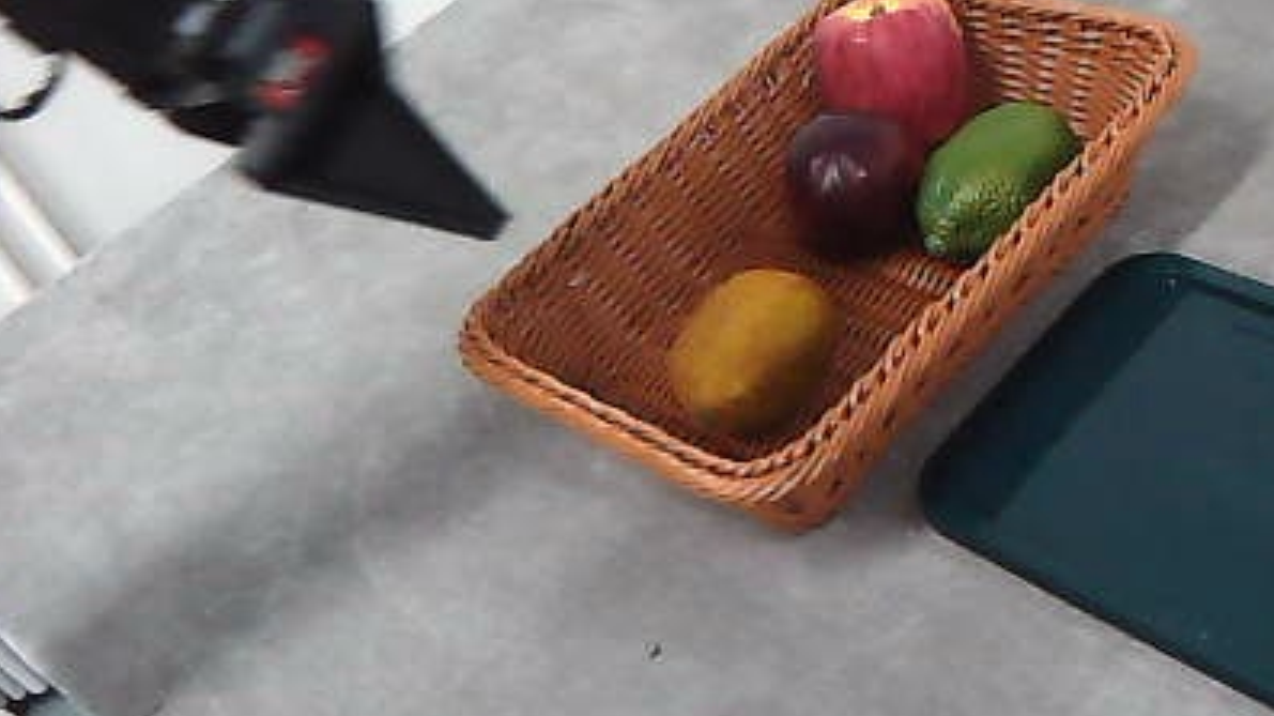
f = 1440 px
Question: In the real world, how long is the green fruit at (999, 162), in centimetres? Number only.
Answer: 7.2

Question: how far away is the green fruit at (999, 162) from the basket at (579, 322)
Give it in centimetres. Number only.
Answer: 18.9

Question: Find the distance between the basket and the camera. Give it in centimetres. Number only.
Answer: 61.8

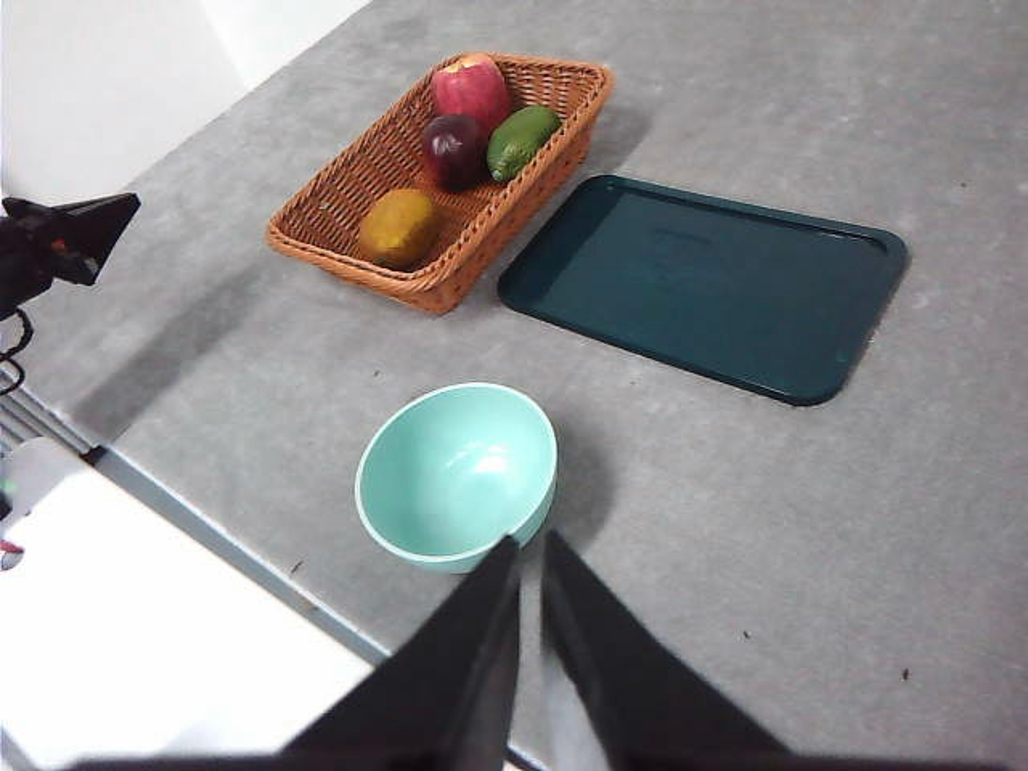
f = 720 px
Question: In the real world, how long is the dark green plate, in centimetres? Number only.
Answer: 26.8

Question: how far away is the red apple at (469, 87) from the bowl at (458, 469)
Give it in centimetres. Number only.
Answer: 37.0

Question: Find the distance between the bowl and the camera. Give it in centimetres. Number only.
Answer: 45.6

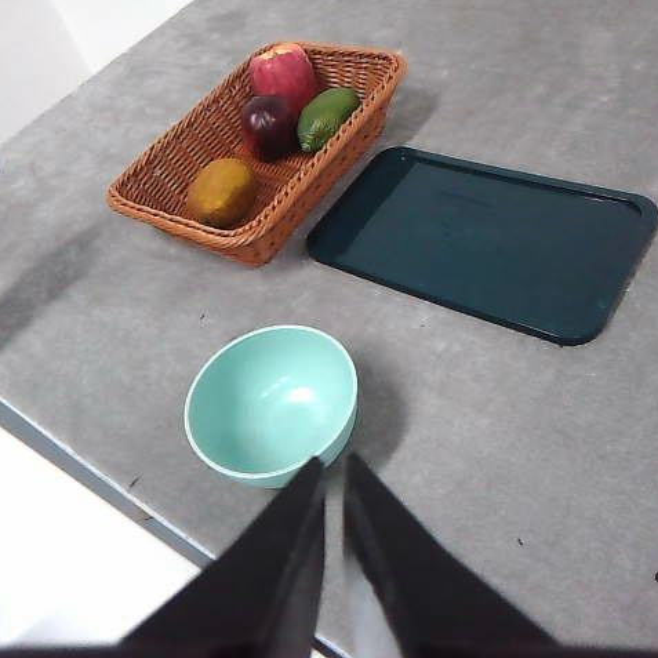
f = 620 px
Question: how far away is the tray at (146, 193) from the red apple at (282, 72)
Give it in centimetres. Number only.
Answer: 18.8

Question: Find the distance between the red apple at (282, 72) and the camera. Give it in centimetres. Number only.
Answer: 64.5

